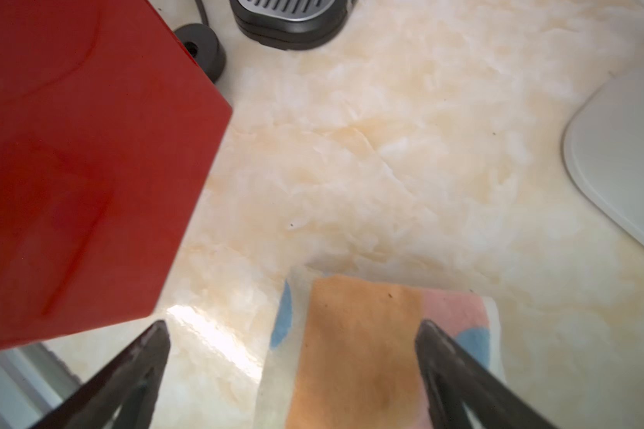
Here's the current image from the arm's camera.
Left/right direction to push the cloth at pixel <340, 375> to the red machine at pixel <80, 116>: left.
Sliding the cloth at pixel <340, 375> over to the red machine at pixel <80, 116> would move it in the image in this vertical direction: up.
